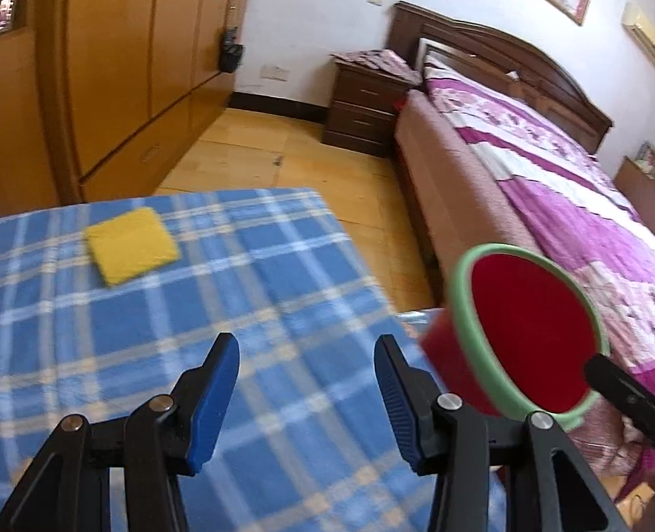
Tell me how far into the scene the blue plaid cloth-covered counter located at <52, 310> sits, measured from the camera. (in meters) 0.198 meters
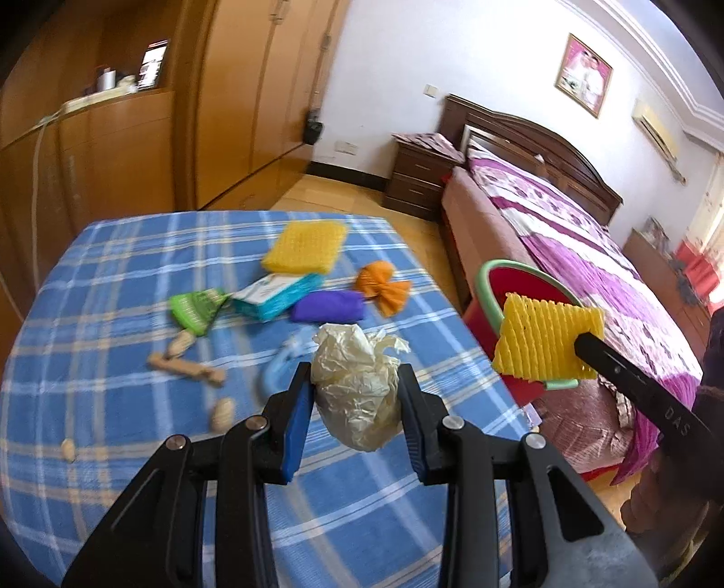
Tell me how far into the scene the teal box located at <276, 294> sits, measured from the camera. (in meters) 0.249 meters
